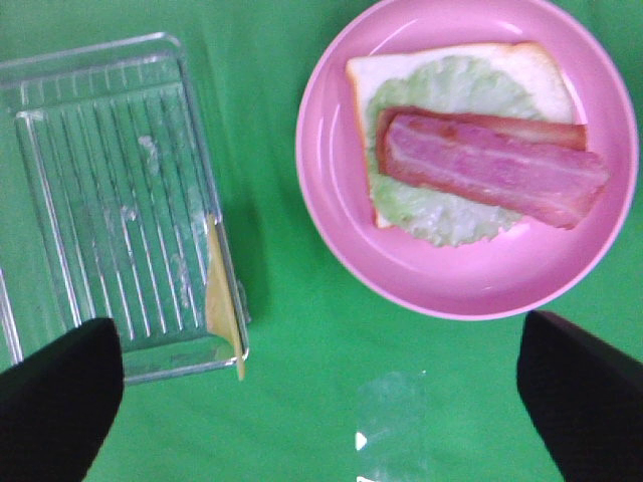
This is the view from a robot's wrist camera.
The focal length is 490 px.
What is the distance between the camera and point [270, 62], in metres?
~0.329 metres
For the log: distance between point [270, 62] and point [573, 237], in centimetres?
~22.9 centimetres
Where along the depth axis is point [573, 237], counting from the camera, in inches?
~12.8 inches
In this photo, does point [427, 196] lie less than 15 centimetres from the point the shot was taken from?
nope
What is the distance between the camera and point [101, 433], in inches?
~4.3 inches
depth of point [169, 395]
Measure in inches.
~13.3 inches
